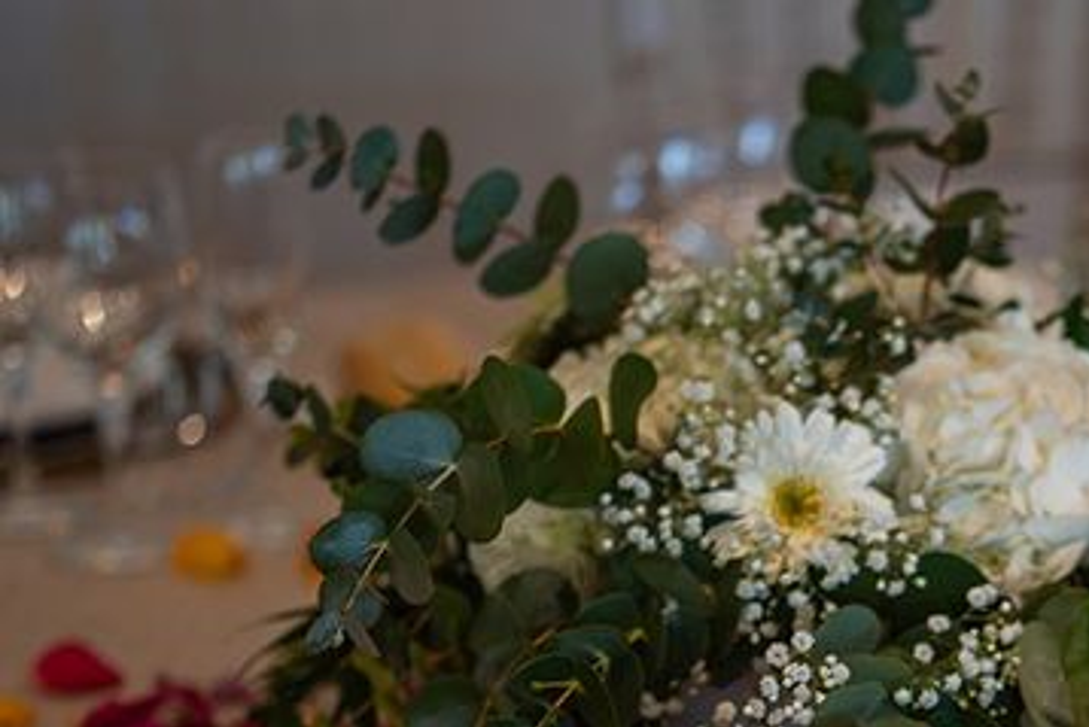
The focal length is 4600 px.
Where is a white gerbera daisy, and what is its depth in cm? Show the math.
Location: (801, 494)
Edge pixels: (707, 542), (883, 448)
Size in pixels = sqrt((883 - 707)**2 + (542 - 448)**2) = 200 px
Actual size ~ 7.1 cm
Distance from the camera = focal length * actual size / size in pixels = 4600 * 7.1 / 200 = 163.3 cm
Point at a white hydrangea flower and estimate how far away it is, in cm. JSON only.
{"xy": [1035, 451], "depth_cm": 166.3}
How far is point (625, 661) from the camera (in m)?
1.619
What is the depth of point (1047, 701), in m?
1.619
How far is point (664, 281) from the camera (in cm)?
179.2
